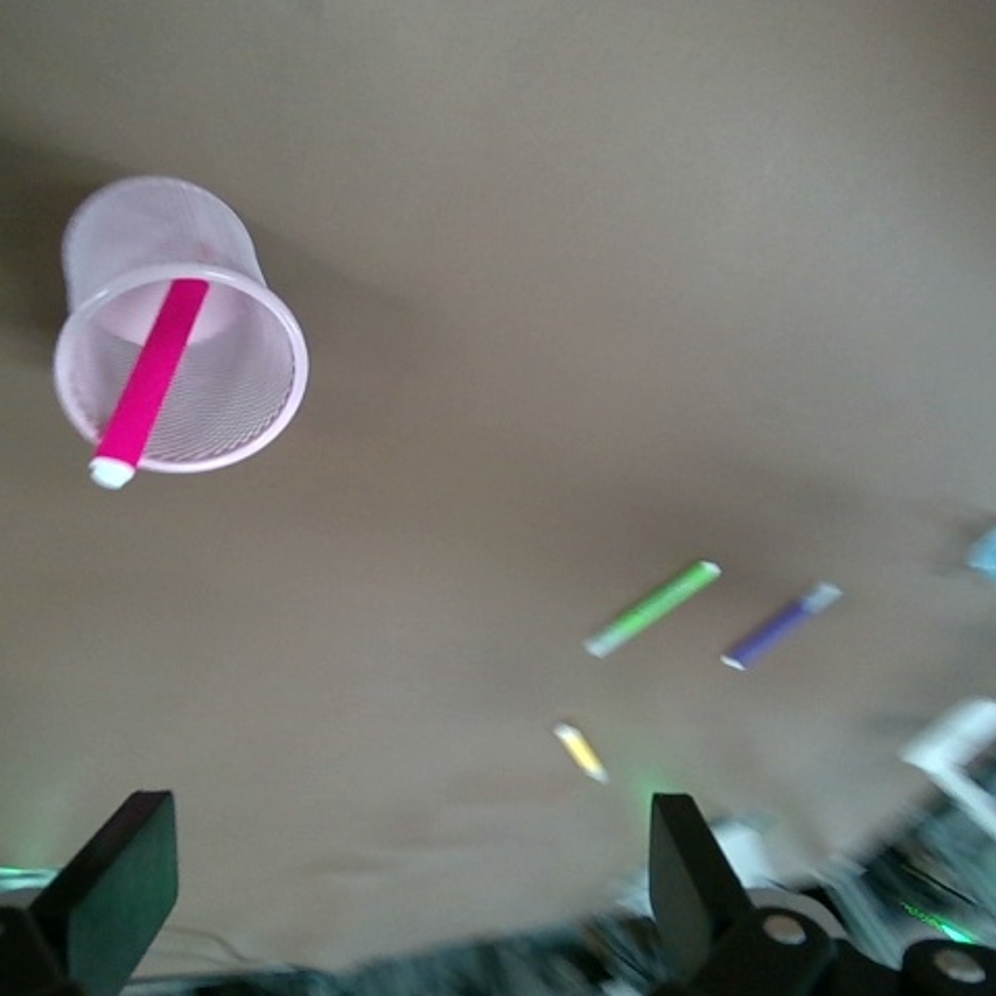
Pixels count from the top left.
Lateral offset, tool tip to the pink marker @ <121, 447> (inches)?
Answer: 4.7 in left
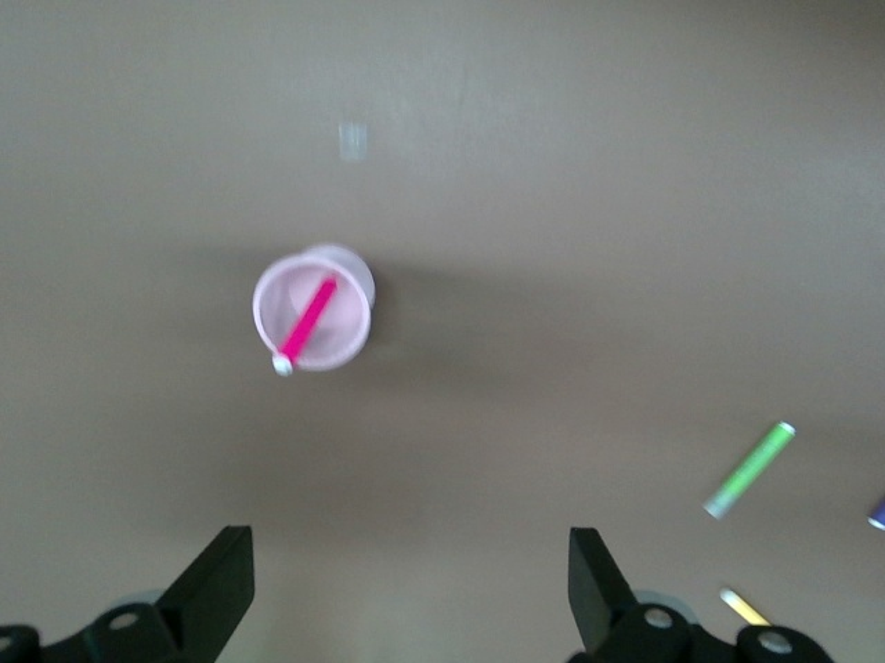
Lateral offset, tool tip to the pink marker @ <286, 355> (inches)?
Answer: 4.6 in left
